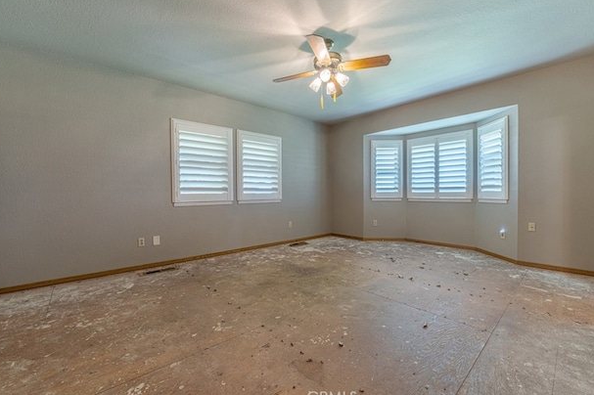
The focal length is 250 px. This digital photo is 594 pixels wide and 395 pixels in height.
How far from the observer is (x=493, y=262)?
3683 mm

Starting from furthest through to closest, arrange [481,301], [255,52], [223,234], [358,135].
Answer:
[358,135] > [223,234] > [255,52] > [481,301]

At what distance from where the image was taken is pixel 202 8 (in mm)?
2210

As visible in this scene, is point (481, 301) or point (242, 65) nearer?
point (481, 301)

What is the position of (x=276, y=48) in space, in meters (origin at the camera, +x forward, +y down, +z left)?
(2.79, -1.64, 0.23)

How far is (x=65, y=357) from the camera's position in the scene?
1618mm

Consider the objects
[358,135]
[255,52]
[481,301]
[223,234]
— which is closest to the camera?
[481,301]

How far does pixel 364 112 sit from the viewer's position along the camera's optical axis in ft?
16.9

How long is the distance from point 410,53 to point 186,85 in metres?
3.09

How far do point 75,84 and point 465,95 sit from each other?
17.6ft

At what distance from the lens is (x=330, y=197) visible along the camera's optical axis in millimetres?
6081

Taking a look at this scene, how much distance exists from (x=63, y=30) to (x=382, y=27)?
10.2ft

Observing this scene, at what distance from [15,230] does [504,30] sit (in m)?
5.48

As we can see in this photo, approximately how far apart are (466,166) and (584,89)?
172cm

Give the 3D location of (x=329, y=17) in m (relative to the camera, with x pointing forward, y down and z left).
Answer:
(2.28, -1.63, -0.29)

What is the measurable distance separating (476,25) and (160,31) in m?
3.07

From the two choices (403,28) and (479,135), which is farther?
(479,135)

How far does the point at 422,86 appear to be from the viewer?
383 centimetres

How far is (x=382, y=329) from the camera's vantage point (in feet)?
6.25

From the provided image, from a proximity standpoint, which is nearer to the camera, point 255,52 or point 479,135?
point 255,52

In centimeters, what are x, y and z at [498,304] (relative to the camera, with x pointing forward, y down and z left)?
(230, 98, -184)

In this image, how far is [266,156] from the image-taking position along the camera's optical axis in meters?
4.84

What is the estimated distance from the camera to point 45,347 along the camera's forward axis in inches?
67.9
